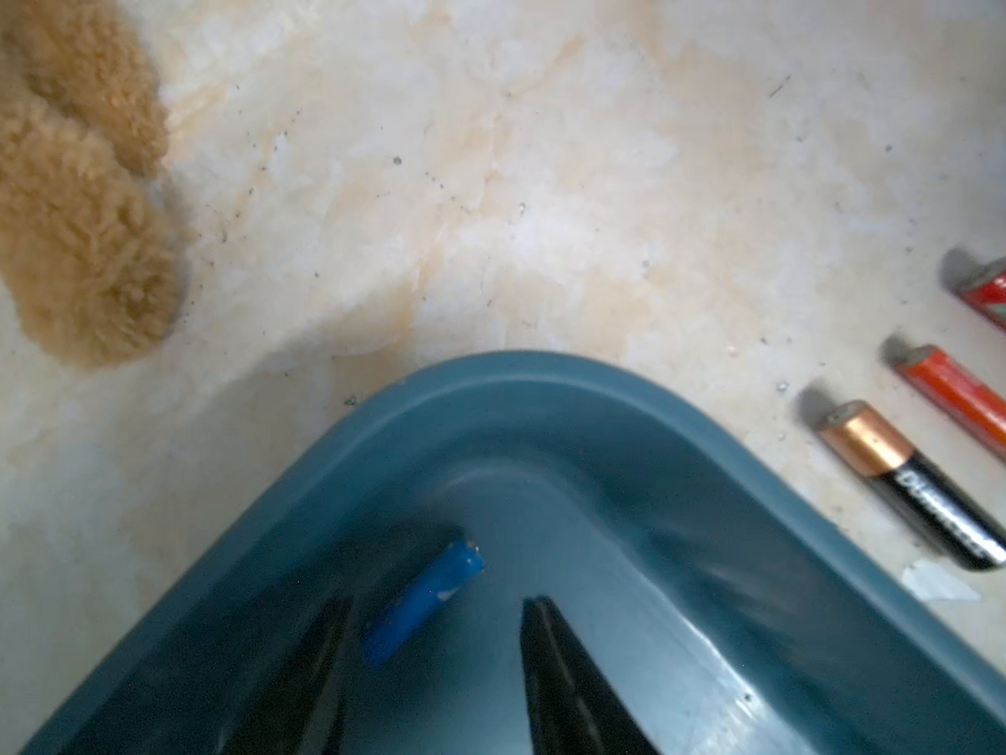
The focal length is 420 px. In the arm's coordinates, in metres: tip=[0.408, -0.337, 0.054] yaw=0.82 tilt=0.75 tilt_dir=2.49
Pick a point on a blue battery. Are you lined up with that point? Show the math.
Blue battery: at (422, 604)
Where the gripper would land, going straight down: (458, 593)
Error right in the picture ≈ -0.011 m
Error up in the picture ≈ -0.003 m
Picture right, in the arm's axes = (cos(yaw), sin(yaw)) = (cos(0.82), sin(0.82)) = (0.682, 0.731)
Picture up, in the arm's axes = (-sin(yaw), cos(yaw)) = (-0.731, 0.682)
Move = error right * picture right + error up * picture up = -0.011 * (0.682, 0.731) + (-0.003) * (-0.731, 0.682) = (-0.005, -0.010) m
Goal = tip + move = (0.408, -0.337) + (-0.005, -0.010) = (0.403, -0.347) m
Length of the move = sqrt((-0.005)^2 + (-0.010)^2) = 0.011 m
Lined up (within 0.02 m)? 0.011 < 0.02, so yes
